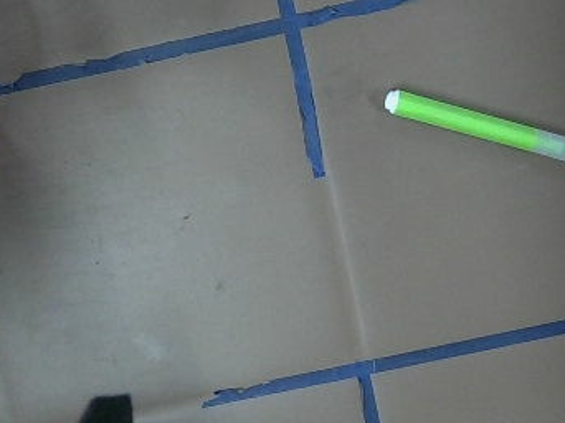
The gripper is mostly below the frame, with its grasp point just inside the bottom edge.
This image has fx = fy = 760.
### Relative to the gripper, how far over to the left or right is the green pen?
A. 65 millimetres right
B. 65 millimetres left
A

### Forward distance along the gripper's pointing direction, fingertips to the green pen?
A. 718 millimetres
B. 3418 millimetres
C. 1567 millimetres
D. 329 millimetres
D

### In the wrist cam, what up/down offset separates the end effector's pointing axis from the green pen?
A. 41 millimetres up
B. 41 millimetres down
A

